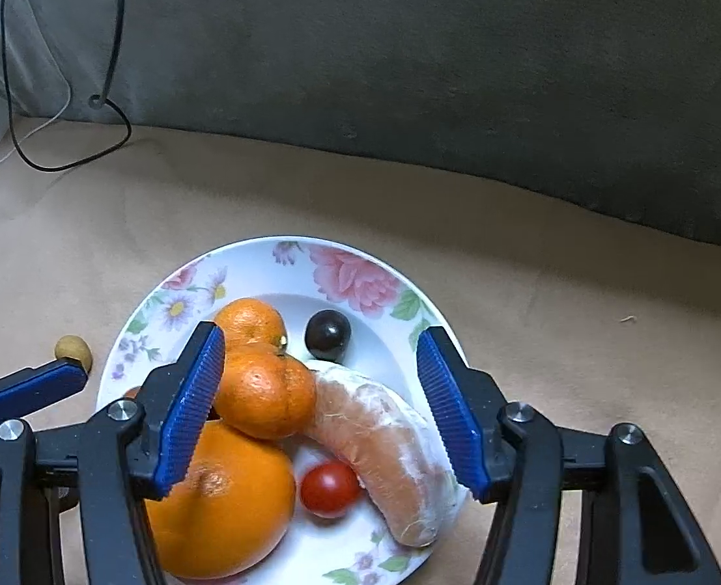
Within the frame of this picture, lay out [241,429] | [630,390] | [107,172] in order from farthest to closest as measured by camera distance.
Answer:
1. [107,172]
2. [630,390]
3. [241,429]

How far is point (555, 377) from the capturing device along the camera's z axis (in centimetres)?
17.1

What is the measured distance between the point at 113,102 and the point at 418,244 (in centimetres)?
28.0

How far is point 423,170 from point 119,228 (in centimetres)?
21.2

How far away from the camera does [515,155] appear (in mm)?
190

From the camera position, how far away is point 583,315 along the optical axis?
0.178 metres

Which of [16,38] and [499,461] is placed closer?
[499,461]

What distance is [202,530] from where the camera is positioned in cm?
11.2

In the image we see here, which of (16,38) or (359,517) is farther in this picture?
(16,38)

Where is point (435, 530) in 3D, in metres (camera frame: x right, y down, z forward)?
(0.028, 0.086, 0.123)

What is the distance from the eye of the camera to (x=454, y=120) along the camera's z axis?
183 millimetres

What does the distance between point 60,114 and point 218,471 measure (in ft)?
1.373

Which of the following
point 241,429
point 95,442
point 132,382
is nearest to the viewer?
point 95,442

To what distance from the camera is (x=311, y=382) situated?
149 millimetres

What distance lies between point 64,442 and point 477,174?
22.4cm

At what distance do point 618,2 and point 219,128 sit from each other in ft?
0.847

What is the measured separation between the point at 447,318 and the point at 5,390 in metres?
0.200

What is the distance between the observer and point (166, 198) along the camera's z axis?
0.250 metres

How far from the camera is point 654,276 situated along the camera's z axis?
177 mm

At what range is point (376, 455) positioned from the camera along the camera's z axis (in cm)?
14.2

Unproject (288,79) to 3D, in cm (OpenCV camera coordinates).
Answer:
(-3.8, -11.4, 19.2)

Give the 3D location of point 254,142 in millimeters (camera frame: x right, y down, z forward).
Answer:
(-73, -102, 256)

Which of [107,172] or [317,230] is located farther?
[107,172]
